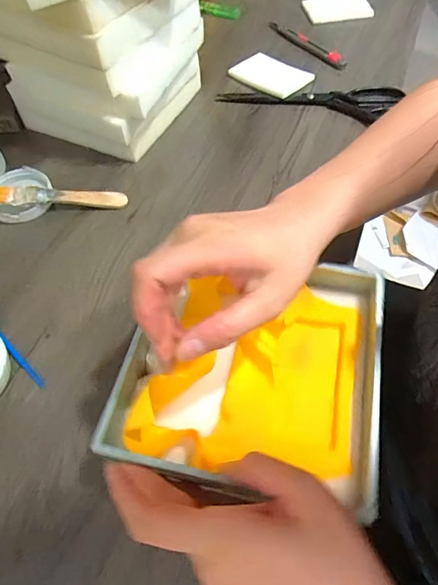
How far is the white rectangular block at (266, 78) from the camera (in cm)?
57.1
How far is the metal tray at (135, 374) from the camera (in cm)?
31.0
